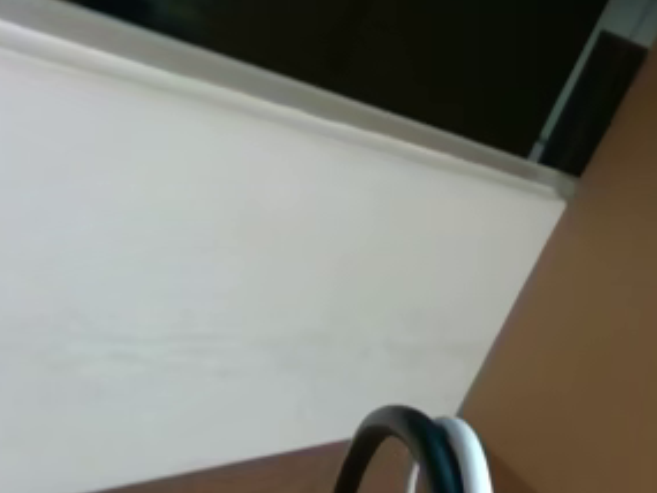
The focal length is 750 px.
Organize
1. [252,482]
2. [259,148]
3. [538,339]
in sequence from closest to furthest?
[259,148]
[252,482]
[538,339]

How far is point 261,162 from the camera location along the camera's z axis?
609 millimetres

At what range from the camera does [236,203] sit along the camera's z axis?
0.61 m

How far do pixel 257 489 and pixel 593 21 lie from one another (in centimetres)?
67.8

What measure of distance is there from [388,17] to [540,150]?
0.26 meters

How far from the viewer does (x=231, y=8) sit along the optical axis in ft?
2.89

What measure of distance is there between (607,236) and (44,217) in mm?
672

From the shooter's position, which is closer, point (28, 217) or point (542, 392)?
point (28, 217)

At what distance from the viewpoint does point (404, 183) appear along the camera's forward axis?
2.417ft

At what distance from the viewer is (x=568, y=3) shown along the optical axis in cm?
90.6

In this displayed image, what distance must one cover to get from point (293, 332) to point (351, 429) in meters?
0.23

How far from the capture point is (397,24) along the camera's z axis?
88.1 cm

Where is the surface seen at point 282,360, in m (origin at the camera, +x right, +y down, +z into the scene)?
(-0.042, 0.113, 0.753)

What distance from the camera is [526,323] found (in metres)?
1.00

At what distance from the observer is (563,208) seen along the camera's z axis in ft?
3.18

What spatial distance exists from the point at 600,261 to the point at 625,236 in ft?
0.15

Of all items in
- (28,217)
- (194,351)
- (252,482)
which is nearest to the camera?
(28,217)

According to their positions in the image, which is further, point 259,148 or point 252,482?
point 252,482

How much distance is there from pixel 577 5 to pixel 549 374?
1.571 ft

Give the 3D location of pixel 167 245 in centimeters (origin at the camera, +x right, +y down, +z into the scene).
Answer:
(-11.6, 0.0, 59.1)

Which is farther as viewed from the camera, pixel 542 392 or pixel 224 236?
pixel 542 392

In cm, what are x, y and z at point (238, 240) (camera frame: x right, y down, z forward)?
(-6.9, -0.4, 63.4)

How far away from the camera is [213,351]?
2.238 feet
